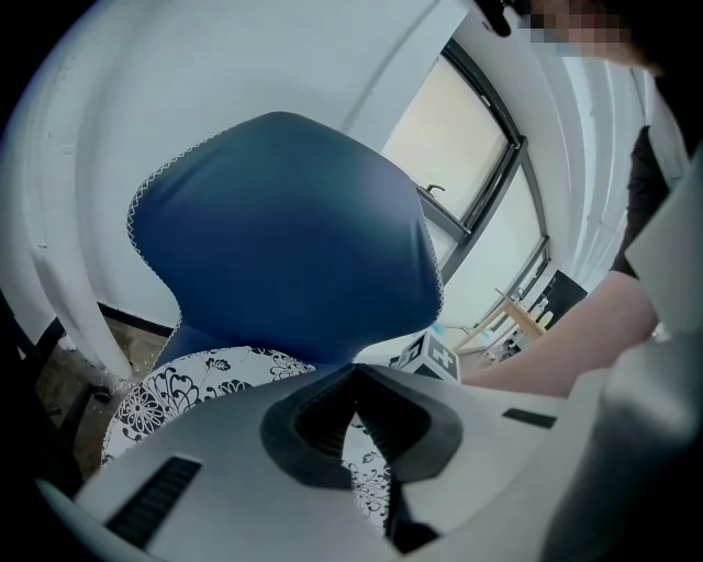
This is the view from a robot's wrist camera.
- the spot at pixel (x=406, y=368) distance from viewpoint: 18.5 cm
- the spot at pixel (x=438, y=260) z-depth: 107.6 cm
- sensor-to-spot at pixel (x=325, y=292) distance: 23.5 cm
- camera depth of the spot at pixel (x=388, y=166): 22.6 cm
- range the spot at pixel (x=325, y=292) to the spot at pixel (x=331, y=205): 12.0 cm
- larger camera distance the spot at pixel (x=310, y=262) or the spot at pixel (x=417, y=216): the spot at pixel (x=417, y=216)
